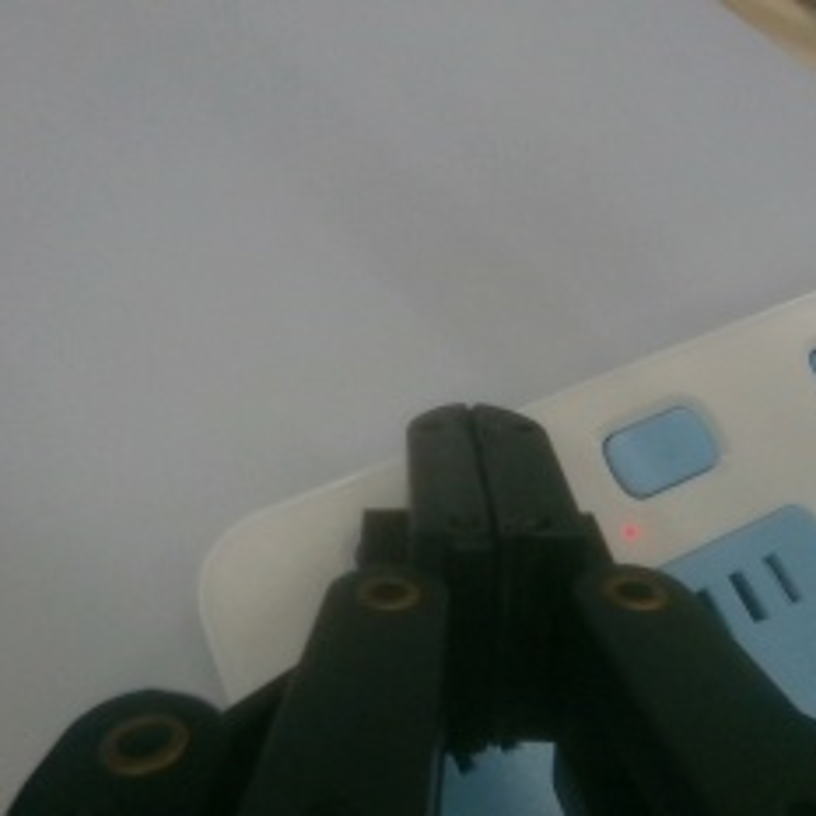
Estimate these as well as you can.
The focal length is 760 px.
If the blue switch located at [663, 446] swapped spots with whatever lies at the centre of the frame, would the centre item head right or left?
right
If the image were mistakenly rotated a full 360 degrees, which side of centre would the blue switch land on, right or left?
right
